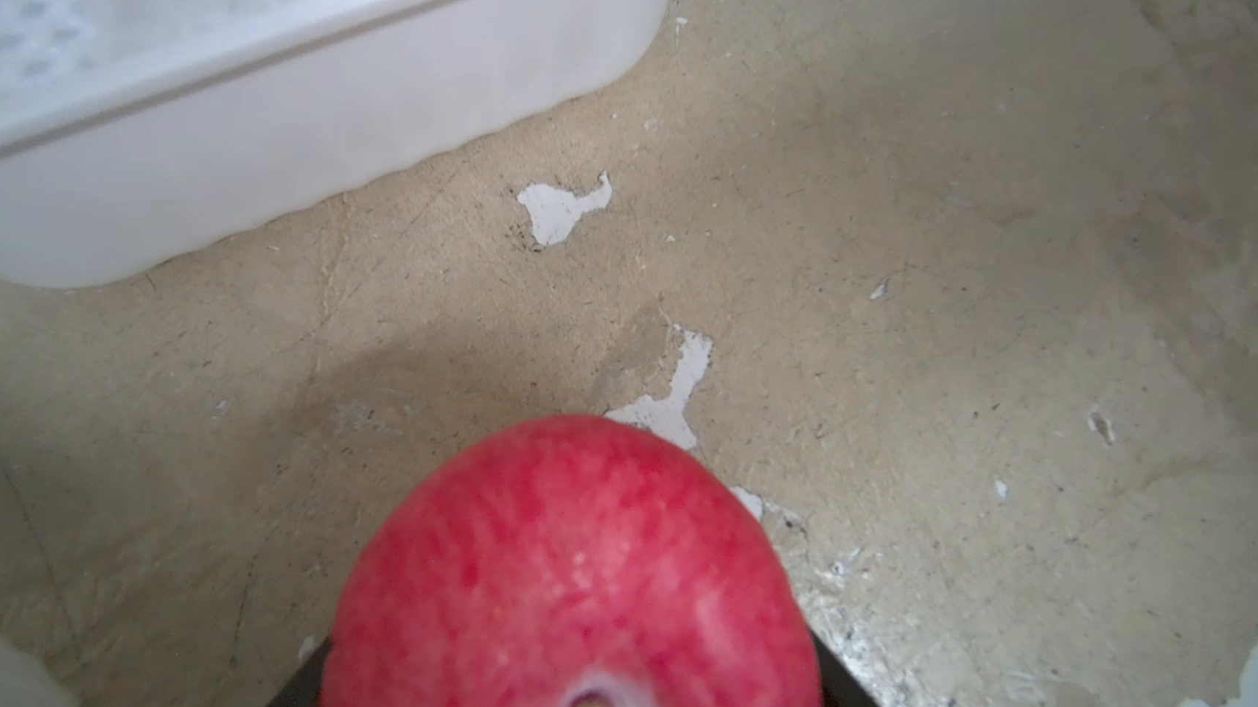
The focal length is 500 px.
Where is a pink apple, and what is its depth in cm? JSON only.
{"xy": [572, 633], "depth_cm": 5.9}
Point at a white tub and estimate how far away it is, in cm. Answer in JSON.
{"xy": [86, 177], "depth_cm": 10.2}
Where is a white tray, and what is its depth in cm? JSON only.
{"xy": [130, 90], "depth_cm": 9.0}
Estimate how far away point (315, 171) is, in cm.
13.5
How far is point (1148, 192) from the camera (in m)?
0.166
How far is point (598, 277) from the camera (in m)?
0.150
